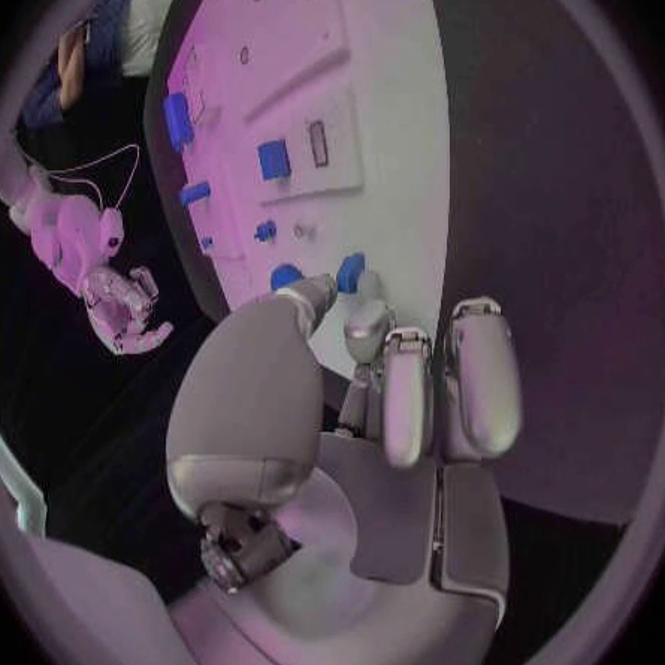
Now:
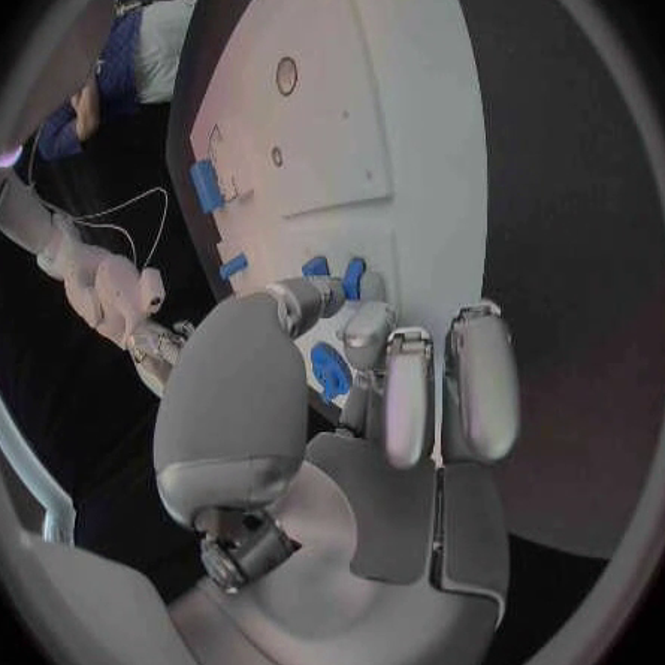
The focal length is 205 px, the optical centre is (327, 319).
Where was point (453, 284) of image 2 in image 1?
[418, 129]
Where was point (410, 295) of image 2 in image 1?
[372, 155]
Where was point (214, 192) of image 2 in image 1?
[183, 120]
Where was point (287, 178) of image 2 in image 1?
[252, 72]
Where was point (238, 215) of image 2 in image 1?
[204, 141]
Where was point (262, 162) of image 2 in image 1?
[231, 68]
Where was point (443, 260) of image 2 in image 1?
[404, 105]
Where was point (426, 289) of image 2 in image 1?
[389, 142]
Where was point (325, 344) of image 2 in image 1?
[283, 264]
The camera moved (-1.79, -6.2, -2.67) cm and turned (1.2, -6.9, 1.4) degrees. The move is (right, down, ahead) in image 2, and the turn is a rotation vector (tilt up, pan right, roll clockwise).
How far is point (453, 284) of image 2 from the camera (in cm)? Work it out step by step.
Same point in image 1: (418, 129)
Lens distortion: too large to triangulate
Estimated depth ~ 10.4 cm
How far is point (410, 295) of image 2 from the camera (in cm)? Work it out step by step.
Same point in image 1: (372, 155)
Lens distortion: too large to triangulate
Estimated depth ~ 12.7 cm
